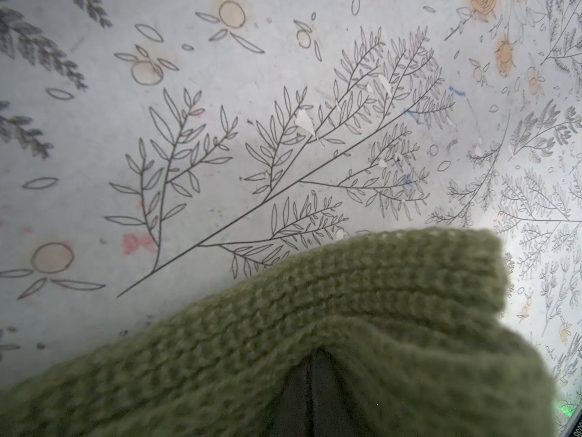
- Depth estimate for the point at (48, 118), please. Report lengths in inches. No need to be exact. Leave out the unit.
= 3
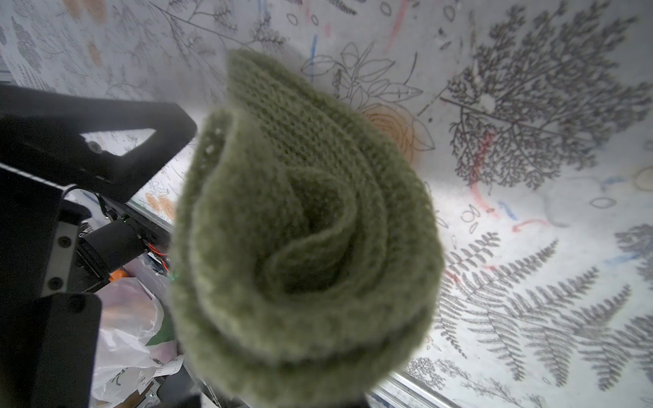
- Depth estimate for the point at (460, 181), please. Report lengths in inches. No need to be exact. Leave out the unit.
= 4
